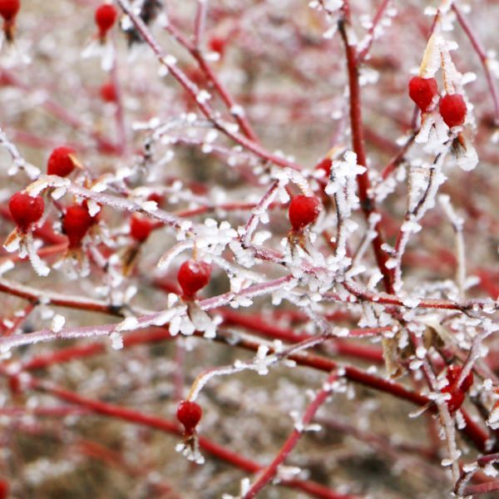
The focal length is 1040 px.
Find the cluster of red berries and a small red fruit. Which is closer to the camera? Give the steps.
Cluster of red berries: at (445, 105), depth ≈ 29.8 cm
Small red fruit: at (76, 224), depth ≈ 33.5 cm
Compare the depths: 29.8 < 33.5
Closer: cluster of red berries
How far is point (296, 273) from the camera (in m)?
0.299
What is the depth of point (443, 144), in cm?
30.4
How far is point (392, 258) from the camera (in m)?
0.328
